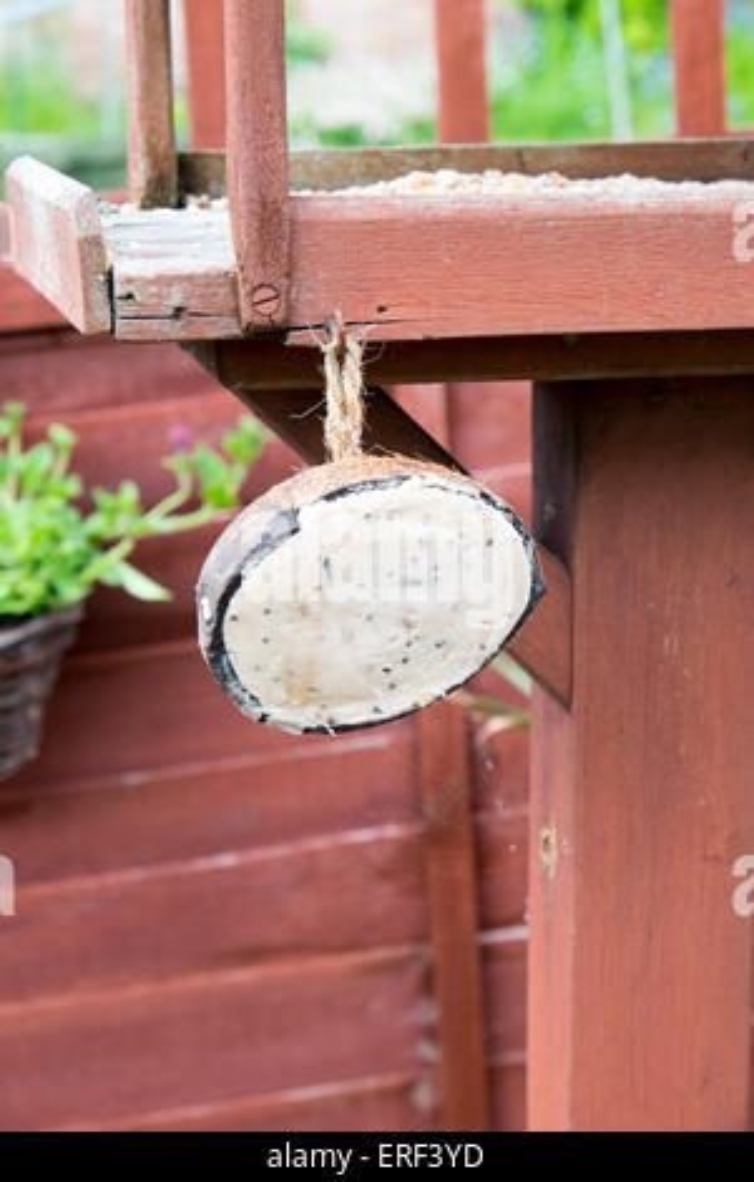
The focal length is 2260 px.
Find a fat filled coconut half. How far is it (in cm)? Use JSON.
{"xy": [363, 594], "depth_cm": 71.8}
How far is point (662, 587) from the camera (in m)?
0.875
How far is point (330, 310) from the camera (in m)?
0.725
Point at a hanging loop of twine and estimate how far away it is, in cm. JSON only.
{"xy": [343, 393], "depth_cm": 73.7}
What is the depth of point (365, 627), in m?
0.722
